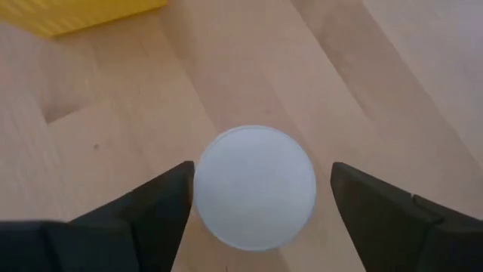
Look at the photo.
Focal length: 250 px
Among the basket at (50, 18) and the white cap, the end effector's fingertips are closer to the white cap.
